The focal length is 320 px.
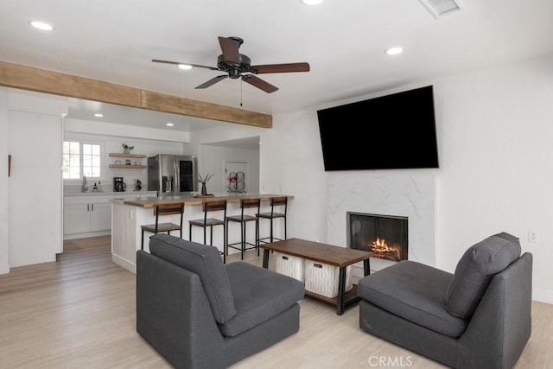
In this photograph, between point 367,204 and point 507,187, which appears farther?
point 367,204

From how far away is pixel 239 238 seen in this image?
573 centimetres

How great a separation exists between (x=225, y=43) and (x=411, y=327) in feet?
8.26

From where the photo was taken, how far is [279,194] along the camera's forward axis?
611 centimetres

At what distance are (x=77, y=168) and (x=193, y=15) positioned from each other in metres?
6.37

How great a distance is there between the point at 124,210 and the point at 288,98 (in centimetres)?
293

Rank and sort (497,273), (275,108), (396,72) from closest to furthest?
(497,273) → (396,72) → (275,108)

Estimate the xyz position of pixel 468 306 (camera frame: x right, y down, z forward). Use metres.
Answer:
(1.27, 0.80, 2.11)

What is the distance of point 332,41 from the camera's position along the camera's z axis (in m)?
2.85

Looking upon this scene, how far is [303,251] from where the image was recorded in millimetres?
3447

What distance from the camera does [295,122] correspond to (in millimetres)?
5746

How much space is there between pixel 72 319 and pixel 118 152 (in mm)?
5668

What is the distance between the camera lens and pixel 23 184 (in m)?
4.70

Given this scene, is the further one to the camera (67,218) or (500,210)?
(67,218)

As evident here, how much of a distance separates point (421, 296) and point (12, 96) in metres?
5.70

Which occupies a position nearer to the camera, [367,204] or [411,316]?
[411,316]

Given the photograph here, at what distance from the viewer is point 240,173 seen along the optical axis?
29.9ft

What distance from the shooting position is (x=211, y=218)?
16.8 feet

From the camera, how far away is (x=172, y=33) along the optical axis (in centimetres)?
266

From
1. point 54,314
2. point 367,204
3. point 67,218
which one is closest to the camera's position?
point 54,314

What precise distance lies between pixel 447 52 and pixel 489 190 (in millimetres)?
1626

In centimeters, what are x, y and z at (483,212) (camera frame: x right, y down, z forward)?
(237, 32, 365)

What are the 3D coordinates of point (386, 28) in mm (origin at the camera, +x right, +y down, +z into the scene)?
(897, -1267, 2600)
